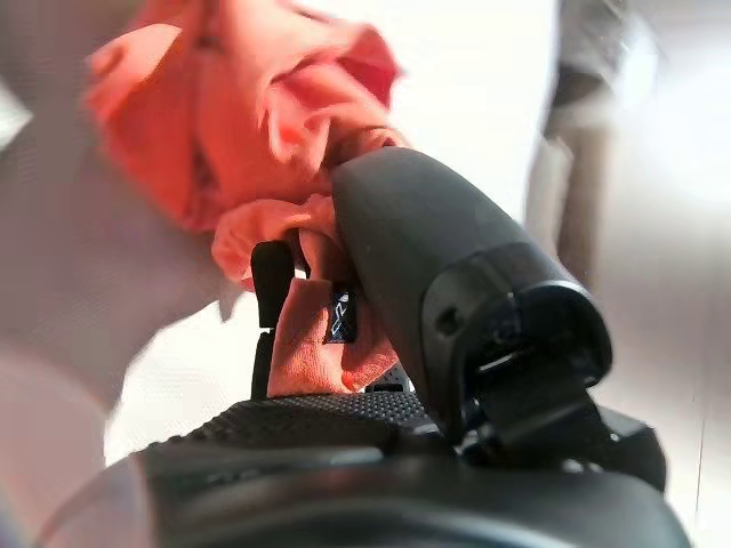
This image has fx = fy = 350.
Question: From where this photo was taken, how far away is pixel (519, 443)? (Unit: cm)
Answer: About 4.9 centimeters.

